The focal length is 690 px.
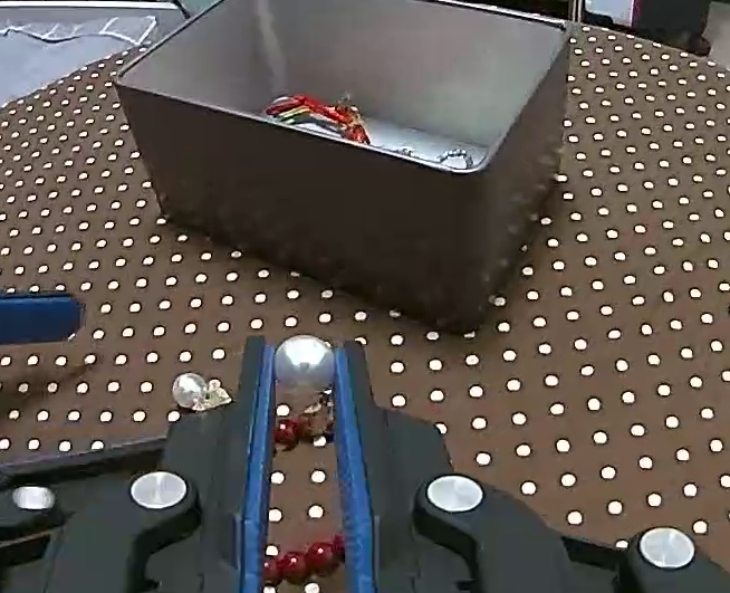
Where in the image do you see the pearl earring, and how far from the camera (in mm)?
(303, 362), 119 mm

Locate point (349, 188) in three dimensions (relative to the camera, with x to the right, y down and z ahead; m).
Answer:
(-0.004, -0.031, 0.198)

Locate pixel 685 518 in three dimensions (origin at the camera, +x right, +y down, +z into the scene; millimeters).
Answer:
(90, 64, 172)

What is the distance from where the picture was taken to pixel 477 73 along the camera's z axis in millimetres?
252

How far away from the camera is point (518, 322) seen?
223 millimetres

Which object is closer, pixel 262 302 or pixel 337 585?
pixel 337 585

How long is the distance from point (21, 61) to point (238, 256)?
681mm

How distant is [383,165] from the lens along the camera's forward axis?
18.4 cm

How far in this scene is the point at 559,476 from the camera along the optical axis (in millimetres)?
186

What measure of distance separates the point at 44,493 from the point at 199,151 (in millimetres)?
132

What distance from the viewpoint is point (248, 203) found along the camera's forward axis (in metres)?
0.23

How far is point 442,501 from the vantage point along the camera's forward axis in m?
0.08

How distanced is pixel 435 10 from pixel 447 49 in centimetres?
1.6

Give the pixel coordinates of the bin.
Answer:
[511, 189]

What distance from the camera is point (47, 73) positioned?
0.72 metres

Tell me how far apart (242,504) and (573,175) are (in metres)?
0.22

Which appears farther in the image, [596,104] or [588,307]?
[596,104]

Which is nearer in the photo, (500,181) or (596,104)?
(500,181)

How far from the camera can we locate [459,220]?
18.6 cm
